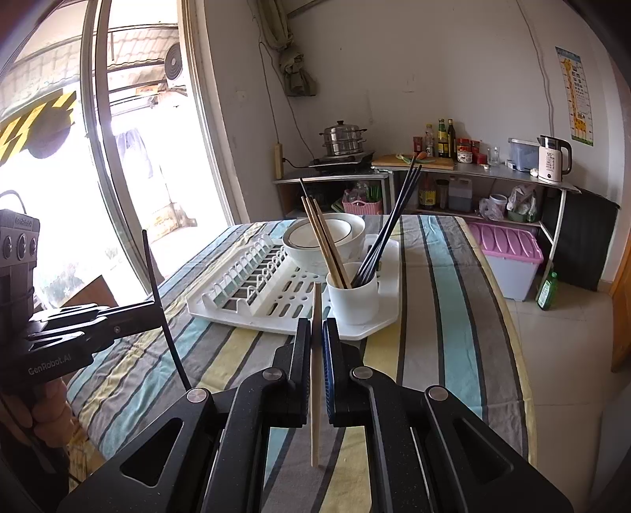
Let me know the depth of the cup at x=354, y=302. I need it in inches.
It's roughly 11.9 inches from the lens.
Is the pale wooden chopstick at x=316, y=379 at less than 9.1 inches from the camera? Write 1 for yes and 0 for no.
1
What is the depth value of point x=484, y=415? I need it in inches.
6.7 inches from the camera.
Out of point x=357, y=153 and point x=235, y=113, which is closer in?
It looks like point x=235, y=113 is nearer.
